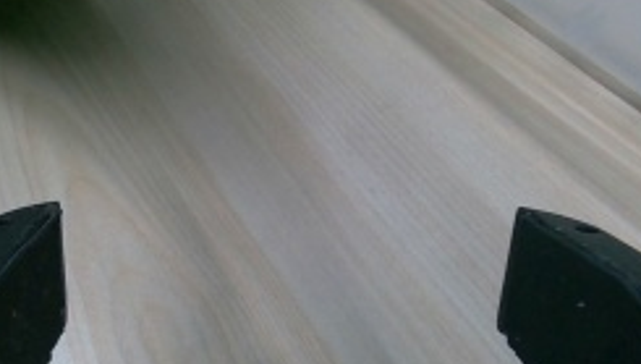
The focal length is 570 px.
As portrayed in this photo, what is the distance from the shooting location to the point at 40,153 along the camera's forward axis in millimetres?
174

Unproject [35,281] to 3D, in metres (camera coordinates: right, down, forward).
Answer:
(-0.041, 0.014, 0.076)

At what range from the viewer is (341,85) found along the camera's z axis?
7.32 inches

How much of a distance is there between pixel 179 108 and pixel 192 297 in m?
0.066

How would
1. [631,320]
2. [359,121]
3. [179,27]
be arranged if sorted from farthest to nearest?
[179,27], [359,121], [631,320]

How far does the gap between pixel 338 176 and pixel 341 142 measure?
0.47 inches

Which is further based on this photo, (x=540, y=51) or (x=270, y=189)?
(x=540, y=51)

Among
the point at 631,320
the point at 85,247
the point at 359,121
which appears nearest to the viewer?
the point at 631,320

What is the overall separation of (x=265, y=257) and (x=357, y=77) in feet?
0.226

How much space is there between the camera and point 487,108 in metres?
0.180

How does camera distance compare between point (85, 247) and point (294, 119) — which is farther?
point (294, 119)

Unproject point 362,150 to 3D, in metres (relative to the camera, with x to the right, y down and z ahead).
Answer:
(0.012, -0.009, 0.173)

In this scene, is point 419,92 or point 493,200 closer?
point 493,200

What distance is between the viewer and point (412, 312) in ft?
0.481

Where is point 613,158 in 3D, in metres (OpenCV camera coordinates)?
(0.079, -0.006, 0.170)

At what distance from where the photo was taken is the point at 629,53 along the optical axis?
16.8 centimetres

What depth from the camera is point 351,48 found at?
19.4cm

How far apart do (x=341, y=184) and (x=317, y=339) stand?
0.045 meters

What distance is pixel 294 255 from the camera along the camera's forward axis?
155 mm

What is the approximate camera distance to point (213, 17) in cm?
20.5

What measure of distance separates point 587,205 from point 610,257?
87 millimetres

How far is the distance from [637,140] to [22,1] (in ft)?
0.719

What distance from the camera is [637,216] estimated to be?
161mm
